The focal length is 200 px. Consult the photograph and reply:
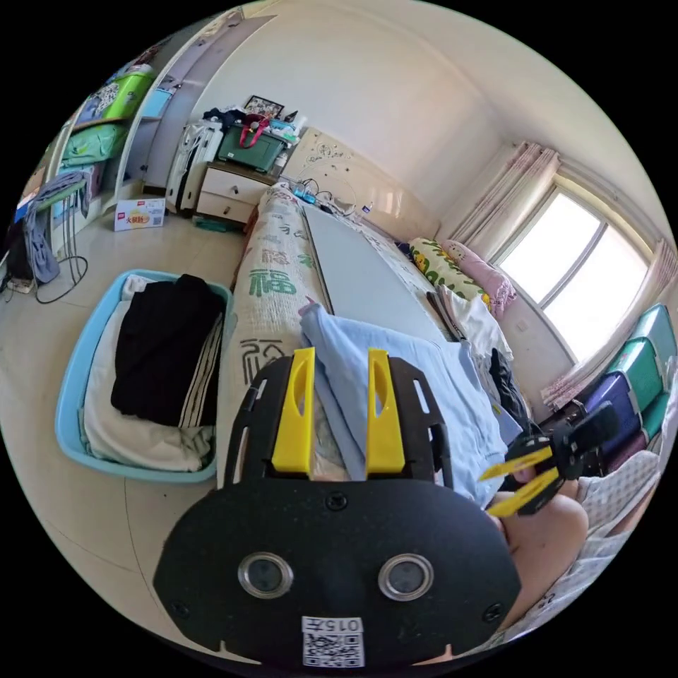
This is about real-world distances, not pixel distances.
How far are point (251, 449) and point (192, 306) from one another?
0.50 metres

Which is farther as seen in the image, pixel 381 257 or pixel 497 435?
pixel 381 257

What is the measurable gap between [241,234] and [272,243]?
115.2 cm

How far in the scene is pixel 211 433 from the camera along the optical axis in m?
0.34

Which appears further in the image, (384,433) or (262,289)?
(262,289)

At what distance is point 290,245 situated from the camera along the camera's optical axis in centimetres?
52.5

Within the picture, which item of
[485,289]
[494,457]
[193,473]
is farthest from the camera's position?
[485,289]

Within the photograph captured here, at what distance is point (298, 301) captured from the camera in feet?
1.13

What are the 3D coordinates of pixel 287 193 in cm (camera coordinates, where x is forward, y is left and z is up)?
(103.4, 35.9, 99.1)

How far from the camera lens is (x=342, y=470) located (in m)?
0.19

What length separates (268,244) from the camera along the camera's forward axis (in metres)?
0.47

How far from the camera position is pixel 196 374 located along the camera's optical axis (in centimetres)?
35.3

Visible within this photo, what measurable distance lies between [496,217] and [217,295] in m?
2.50

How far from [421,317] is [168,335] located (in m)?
0.73

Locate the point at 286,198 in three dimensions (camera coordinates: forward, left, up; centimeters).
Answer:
(95.9, 33.2, 87.1)

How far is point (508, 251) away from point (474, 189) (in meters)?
0.89

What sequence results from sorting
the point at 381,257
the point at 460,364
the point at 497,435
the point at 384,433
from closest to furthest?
the point at 384,433 → the point at 497,435 → the point at 460,364 → the point at 381,257

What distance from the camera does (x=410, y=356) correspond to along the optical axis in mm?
336

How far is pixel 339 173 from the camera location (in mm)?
1443

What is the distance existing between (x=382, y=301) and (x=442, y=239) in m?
2.26

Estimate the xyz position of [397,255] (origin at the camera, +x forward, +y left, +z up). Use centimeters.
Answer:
(144.4, -43.6, 71.7)

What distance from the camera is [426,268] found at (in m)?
1.53

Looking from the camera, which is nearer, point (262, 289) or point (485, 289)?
point (262, 289)
